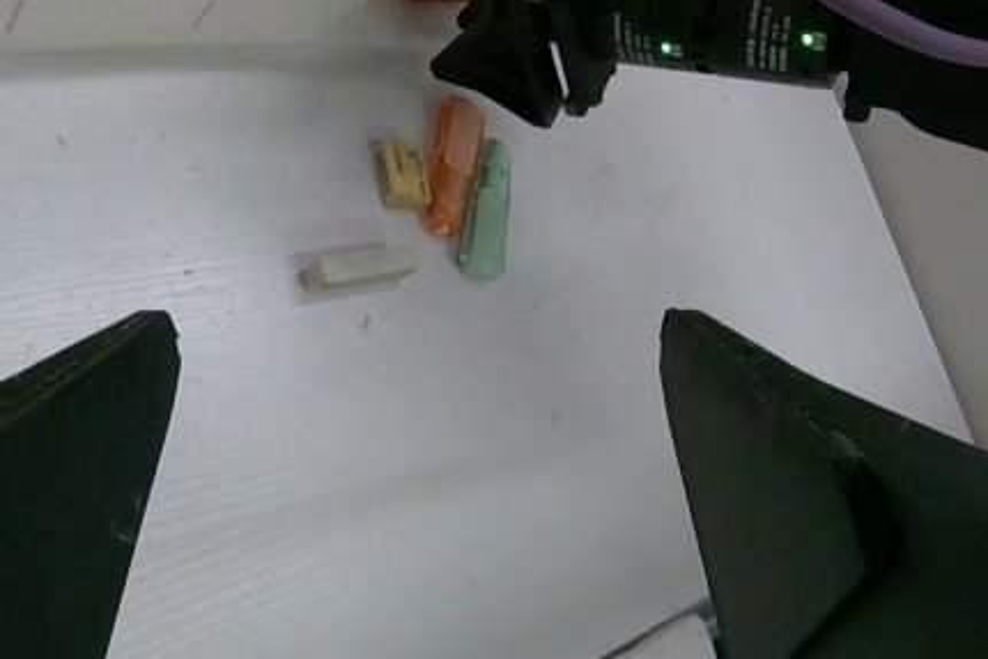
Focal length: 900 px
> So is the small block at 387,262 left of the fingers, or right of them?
left
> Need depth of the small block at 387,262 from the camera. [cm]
roughly 42.0 cm
